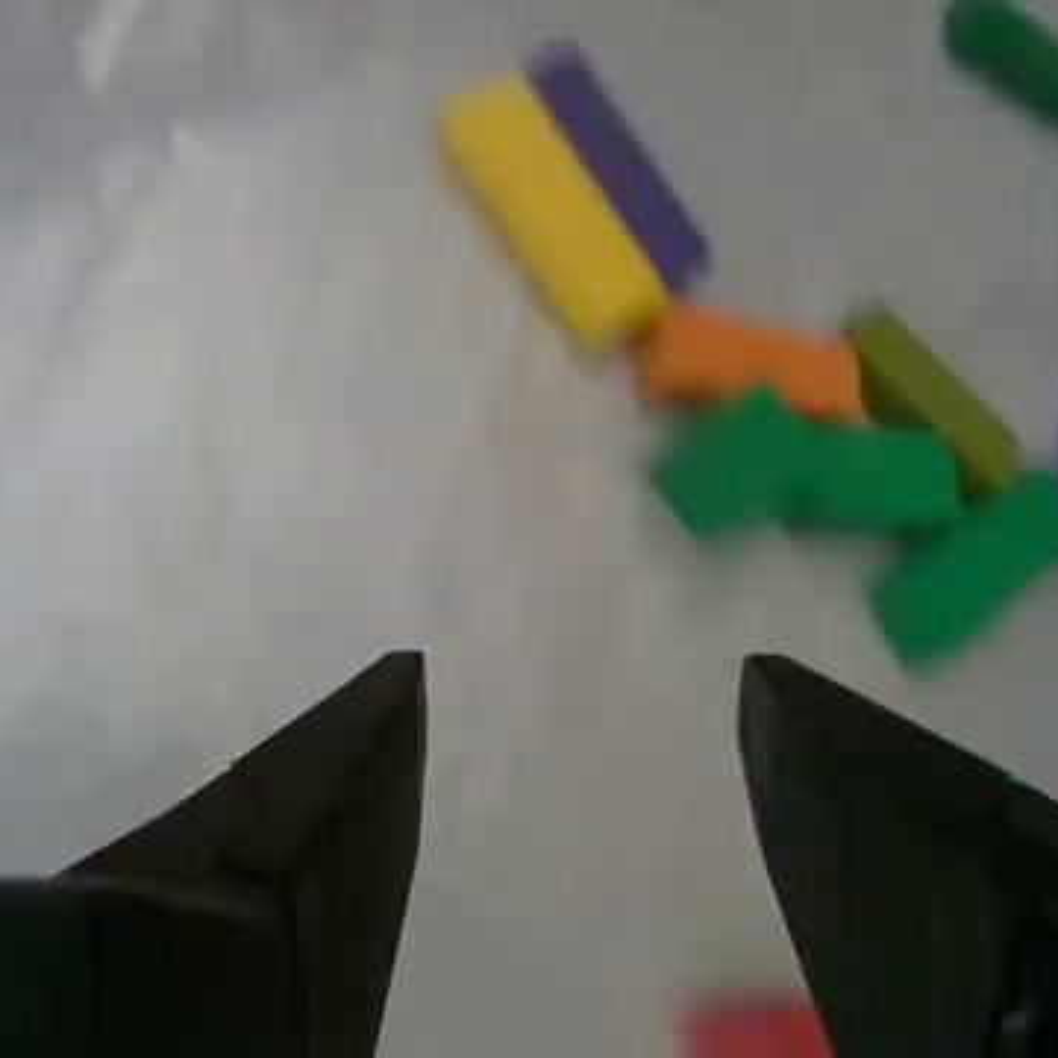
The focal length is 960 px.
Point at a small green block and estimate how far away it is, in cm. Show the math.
Position in the image: (733, 465)
Endpoints: (665, 501), (803, 436)
Size in the image = sqrt((803 - 665)^2 + (501 - 436)^2) = 153 px
True size ≈ 4.0 cm
Distance = focal length * true size / size in the image = 960 * 4.0 / 153 = 25.1 cm
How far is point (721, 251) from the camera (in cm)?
30.0
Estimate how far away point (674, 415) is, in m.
0.277
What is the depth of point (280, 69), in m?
0.249
